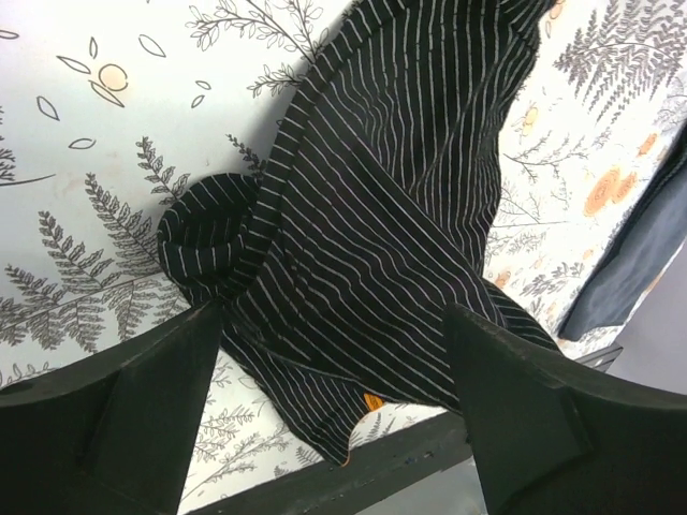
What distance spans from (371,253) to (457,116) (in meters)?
0.07

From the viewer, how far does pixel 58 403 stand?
6.5cm

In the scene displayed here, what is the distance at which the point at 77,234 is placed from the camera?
13.5 cm

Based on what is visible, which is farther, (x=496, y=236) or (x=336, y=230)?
(x=496, y=236)

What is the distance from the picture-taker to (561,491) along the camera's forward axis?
0.244 ft

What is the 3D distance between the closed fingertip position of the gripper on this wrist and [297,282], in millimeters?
18

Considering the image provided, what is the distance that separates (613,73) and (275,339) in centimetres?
26.4

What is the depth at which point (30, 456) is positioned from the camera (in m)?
0.06

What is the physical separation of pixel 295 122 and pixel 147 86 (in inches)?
1.85

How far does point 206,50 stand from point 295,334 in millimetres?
100

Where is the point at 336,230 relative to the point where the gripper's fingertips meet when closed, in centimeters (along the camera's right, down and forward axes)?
(0.2, -3.0, 0.7)

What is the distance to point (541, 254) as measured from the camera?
1.116ft

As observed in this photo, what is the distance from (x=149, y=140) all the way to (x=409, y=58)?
0.317ft

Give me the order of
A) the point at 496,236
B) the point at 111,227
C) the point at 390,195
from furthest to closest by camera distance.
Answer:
the point at 496,236 → the point at 390,195 → the point at 111,227

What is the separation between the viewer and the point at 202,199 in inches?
5.84

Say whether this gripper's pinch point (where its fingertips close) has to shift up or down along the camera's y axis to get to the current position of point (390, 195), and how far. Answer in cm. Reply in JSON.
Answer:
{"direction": "up", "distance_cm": 4.3}

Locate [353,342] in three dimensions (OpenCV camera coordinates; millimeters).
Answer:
(7, 31, 160)

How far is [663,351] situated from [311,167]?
2.484ft

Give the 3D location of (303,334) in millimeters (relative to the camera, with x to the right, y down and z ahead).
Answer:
(-12, 27, 159)

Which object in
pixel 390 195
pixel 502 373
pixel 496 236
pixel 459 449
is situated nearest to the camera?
pixel 502 373

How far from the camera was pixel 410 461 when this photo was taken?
426 mm

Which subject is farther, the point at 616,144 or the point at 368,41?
the point at 616,144

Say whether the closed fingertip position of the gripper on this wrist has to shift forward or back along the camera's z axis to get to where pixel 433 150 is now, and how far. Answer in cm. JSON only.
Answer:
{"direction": "forward", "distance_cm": 2.7}

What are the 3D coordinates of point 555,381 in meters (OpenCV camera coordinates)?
(0.042, 0.023, 0.079)

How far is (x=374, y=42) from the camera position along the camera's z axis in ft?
0.49

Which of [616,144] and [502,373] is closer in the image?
[502,373]

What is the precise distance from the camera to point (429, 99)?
166mm
